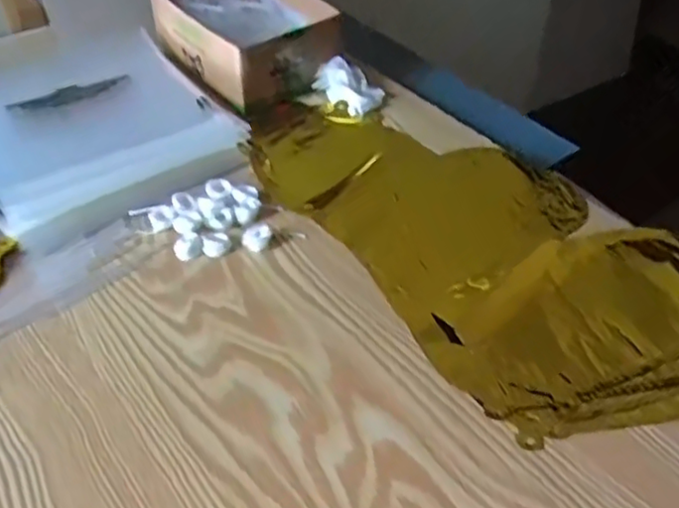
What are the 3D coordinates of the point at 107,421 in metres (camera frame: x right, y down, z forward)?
(-0.143, 0.103, 0.411)

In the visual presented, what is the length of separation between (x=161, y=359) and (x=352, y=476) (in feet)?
0.499

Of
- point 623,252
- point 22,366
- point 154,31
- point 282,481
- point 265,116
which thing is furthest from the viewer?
point 154,31

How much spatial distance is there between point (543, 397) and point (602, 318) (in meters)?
0.079

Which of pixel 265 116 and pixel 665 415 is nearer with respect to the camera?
pixel 665 415

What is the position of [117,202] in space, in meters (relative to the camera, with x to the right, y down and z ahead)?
(-0.183, -0.042, 0.548)

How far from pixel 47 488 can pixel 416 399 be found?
0.222m

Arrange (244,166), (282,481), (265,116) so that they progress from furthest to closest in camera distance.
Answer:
1. (265,116)
2. (244,166)
3. (282,481)

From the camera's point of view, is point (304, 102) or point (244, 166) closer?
point (244, 166)

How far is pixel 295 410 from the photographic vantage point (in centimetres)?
41.3

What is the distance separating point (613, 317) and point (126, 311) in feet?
1.123

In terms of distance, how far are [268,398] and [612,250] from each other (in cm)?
29.4

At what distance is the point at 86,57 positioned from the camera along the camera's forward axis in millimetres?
692

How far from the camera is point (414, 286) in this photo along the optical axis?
1.607 feet

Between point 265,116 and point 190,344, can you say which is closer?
point 190,344

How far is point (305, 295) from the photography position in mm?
486

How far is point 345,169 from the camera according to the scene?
0.598 m

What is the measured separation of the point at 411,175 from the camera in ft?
1.942

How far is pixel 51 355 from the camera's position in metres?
0.445

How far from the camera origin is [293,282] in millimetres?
495

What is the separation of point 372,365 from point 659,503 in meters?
0.182

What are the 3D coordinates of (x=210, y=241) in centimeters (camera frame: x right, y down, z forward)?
(-9.9, -1.0, 51.5)

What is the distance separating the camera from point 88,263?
50.7 cm
